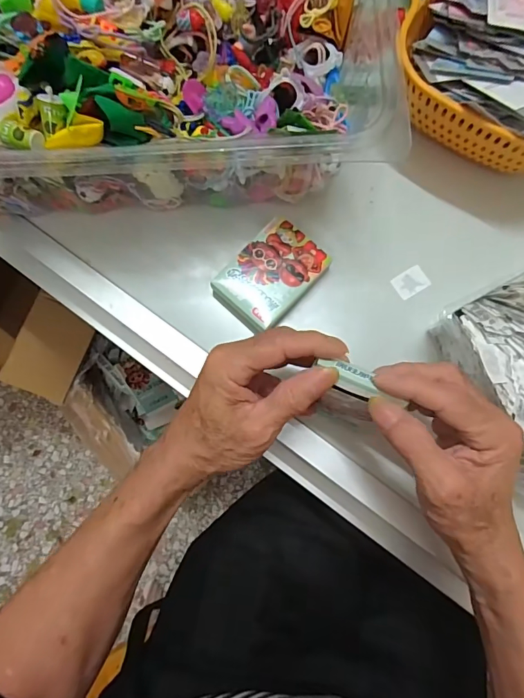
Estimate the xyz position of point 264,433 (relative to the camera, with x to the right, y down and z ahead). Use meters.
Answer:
(0.002, 0.055, 0.282)

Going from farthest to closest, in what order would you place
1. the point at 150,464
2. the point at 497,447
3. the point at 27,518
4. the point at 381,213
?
the point at 27,518, the point at 381,213, the point at 150,464, the point at 497,447

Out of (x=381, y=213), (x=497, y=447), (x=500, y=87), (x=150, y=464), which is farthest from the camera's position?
(x=381, y=213)

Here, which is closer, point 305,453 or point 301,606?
point 305,453

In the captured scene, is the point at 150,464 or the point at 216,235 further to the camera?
the point at 216,235

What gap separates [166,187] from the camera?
371 millimetres

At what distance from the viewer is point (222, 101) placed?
0.346 metres

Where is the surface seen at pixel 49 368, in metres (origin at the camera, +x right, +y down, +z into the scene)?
(-0.388, 0.035, 0.793)

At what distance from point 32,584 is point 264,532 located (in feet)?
0.737

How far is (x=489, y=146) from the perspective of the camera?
375 millimetres

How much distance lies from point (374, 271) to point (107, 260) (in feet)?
0.832

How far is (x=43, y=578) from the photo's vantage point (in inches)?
11.66

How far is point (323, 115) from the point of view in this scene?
1.090 ft

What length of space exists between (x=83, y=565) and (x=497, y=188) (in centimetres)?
47.2

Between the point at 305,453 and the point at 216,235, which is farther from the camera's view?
the point at 216,235

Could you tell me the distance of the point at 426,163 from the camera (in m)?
0.429

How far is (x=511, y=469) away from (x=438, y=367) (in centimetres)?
7.6

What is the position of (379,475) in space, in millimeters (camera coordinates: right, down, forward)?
(101, 109, 372)

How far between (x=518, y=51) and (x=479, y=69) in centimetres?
2.9

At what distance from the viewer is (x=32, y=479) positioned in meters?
1.003

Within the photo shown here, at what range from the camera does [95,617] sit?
0.298 meters

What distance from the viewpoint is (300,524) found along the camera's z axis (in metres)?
0.490

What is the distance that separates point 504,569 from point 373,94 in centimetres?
40.5
